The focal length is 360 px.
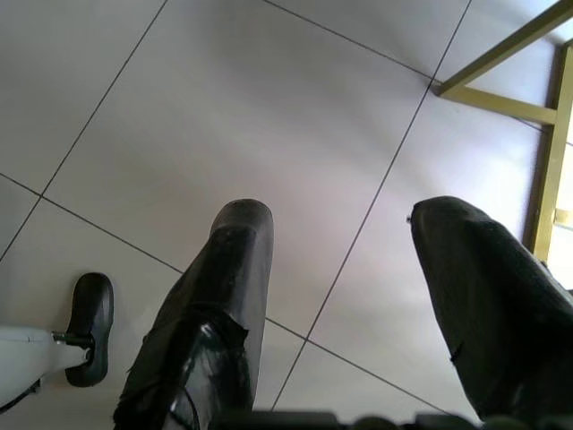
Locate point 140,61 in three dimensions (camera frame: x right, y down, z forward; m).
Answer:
(-0.279, -0.290, 0.695)

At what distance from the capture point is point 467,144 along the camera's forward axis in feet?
2.349

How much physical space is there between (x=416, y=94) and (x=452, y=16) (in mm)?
200

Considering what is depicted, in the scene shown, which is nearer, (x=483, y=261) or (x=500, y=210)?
(x=483, y=261)

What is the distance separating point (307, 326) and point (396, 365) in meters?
0.186

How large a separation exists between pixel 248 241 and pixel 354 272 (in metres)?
0.615

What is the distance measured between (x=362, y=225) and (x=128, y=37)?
0.588 m

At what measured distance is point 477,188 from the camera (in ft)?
2.322

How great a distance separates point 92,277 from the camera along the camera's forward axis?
0.607 metres

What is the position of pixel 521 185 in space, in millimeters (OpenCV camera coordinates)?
(496, -47, 723)

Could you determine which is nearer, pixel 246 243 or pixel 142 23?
pixel 246 243

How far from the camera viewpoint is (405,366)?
2.161 feet

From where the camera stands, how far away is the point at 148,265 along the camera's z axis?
63.1 cm

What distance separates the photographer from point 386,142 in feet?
2.291

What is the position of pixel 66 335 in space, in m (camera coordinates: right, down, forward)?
(-0.327, 0.192, 0.535)

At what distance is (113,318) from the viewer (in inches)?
24.08

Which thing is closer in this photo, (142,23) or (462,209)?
(462,209)

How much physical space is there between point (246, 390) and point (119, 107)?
2.338 ft

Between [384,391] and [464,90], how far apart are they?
0.609m

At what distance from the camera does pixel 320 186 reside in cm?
67.4

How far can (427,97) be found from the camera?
72.0 centimetres
